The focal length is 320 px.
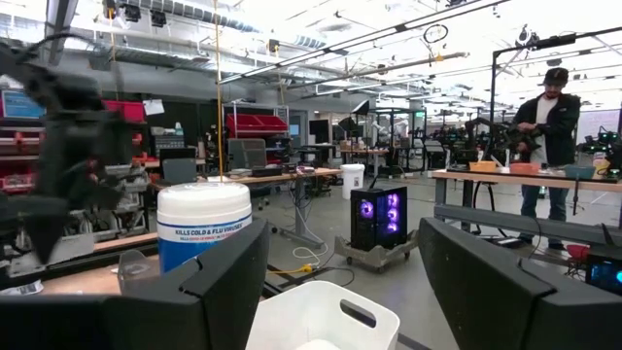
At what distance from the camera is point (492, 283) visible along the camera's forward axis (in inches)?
2.69

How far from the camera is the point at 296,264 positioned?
2.46 metres

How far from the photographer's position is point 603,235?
1505mm

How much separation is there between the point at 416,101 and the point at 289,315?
5365 millimetres

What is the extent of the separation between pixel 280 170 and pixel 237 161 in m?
0.42

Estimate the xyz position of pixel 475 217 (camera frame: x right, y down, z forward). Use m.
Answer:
(1.032, 0.258, 1.968)

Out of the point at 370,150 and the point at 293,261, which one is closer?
the point at 293,261

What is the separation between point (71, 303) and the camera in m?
0.04

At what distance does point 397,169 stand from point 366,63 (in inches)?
73.24

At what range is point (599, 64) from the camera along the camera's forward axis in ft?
12.66

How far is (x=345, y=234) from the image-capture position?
306.5 centimetres

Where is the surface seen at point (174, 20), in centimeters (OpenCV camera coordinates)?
(-180.2, -203.9, 409.4)

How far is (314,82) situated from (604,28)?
3615 mm

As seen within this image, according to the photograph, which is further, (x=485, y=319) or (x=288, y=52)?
(x=288, y=52)

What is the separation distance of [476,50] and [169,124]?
4.71 m

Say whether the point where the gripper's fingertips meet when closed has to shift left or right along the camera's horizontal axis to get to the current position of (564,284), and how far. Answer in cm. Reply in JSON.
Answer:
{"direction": "right", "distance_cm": 3.9}

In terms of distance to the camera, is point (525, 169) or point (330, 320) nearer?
point (330, 320)

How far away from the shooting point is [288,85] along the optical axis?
5.23 metres

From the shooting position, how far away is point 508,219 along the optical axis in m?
1.83

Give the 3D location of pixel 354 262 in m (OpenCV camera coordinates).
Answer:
(0.338, 0.681, 2.498)

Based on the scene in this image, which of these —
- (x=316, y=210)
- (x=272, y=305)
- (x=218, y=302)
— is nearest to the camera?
(x=218, y=302)

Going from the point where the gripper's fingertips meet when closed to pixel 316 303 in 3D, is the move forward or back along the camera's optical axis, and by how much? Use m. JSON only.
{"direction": "forward", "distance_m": 0.279}

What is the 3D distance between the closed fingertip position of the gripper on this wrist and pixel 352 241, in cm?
228.6

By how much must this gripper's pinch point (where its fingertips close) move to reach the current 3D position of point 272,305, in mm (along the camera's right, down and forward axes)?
(-56, 133, 257)

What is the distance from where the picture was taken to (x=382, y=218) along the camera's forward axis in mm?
2218

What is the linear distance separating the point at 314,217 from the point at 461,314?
3697mm

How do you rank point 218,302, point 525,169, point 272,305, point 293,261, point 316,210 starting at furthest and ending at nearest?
point 316,210, point 293,261, point 525,169, point 272,305, point 218,302
